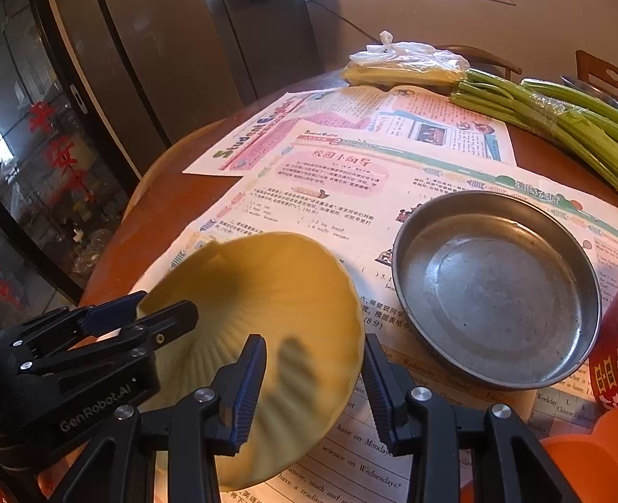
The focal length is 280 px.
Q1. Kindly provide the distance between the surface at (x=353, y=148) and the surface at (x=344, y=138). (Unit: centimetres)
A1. 2.5

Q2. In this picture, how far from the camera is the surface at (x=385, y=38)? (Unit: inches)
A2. 14.6

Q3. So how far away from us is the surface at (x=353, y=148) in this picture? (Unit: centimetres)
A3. 26.3

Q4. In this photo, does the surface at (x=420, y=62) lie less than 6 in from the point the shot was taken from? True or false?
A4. false

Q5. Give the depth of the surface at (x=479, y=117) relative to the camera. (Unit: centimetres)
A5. 28.3

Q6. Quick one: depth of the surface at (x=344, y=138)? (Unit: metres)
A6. 0.279

